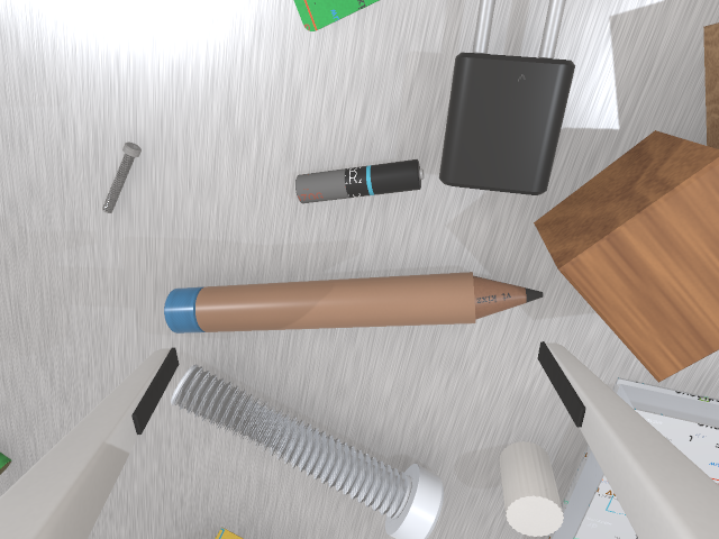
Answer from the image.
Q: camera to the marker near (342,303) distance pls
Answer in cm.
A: Looks like 17.8 centimeters.
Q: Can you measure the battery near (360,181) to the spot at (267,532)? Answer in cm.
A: That's roughly 20.1 centimeters.
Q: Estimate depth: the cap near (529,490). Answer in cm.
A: Estimated at 18.4 centimeters.
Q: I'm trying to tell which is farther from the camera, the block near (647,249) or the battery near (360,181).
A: That's the battery.
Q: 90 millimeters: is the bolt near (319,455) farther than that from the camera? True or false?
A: true
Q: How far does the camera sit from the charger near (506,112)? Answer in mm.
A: The camera is 136 millimeters from the charger near (506,112).
